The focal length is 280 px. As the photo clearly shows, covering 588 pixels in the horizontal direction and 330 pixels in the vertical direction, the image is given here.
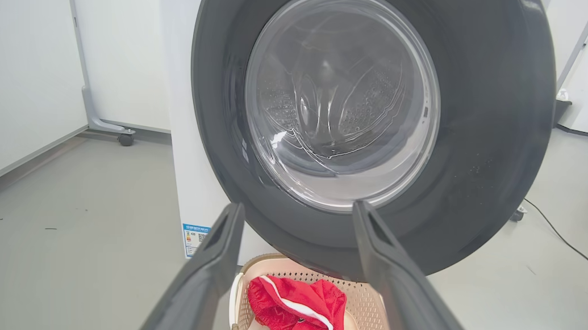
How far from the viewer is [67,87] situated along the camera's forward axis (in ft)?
2.99

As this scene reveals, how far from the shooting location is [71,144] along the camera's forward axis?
95.3cm

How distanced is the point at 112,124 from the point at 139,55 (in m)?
0.31

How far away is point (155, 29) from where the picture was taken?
0.87 meters

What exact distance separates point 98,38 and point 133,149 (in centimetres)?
39.2

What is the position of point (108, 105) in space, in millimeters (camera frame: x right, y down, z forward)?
(-697, -224, 1015)

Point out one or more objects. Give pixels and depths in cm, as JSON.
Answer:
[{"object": "castor", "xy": [125, 137], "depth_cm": 101.8}, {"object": "cream basket", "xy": [367, 313], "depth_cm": 49.2}]

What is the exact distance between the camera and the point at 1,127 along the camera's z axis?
727 millimetres

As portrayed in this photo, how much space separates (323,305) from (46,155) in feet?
3.27

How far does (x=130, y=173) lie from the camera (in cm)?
85.9

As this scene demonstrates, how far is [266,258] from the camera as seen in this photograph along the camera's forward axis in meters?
0.50

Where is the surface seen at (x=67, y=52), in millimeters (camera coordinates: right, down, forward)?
(-751, -375, 875)

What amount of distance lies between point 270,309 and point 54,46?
1.01m

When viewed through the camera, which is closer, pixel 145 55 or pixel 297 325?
pixel 297 325

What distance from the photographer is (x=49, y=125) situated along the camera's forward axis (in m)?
0.88

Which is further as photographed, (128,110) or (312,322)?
(128,110)

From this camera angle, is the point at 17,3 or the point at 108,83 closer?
the point at 17,3

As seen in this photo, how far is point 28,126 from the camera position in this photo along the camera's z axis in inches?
31.68
